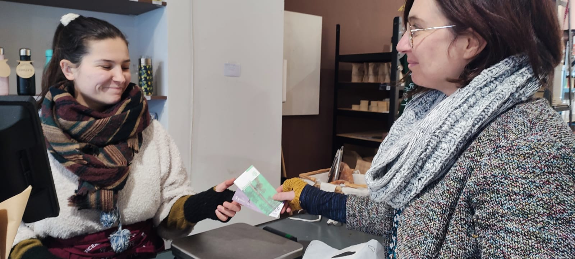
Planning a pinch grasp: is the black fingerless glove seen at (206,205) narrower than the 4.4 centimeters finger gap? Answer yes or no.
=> no
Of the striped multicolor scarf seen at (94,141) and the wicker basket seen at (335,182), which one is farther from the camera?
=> wicker basket
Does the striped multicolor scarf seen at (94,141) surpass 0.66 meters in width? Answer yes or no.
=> no
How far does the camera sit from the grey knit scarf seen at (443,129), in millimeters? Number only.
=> 1171
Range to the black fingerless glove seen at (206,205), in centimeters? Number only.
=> 175.3
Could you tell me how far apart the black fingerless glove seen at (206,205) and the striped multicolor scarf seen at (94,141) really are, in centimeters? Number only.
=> 42.3
